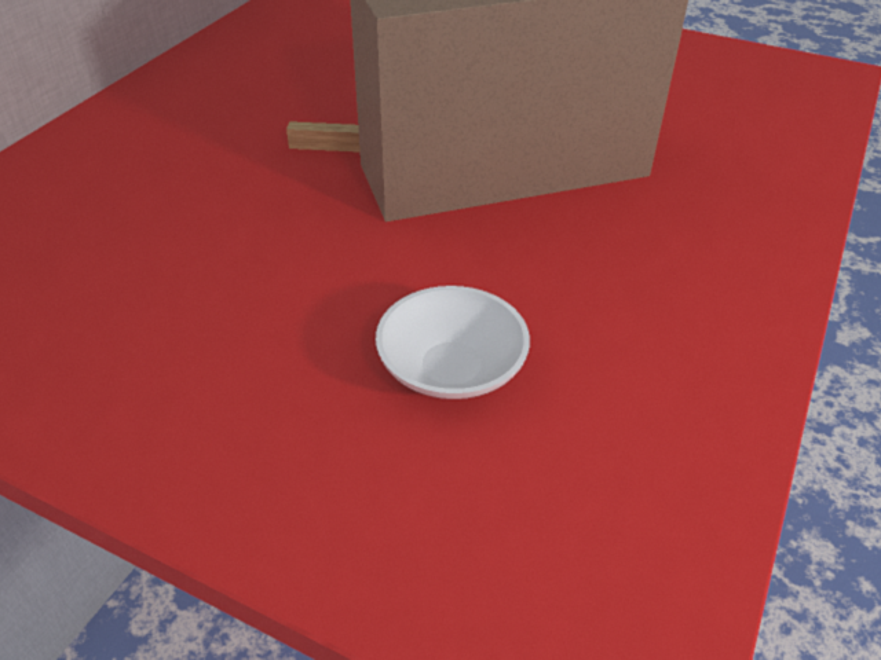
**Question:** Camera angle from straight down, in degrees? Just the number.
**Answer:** 46

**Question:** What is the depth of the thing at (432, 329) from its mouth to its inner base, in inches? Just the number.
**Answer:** 1.1

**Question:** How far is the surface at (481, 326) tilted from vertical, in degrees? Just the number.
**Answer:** 54

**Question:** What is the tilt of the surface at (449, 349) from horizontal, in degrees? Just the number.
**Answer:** 0

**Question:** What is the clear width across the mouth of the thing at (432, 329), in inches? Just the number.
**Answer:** 3.9

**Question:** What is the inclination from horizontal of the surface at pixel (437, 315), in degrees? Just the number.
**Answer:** 40

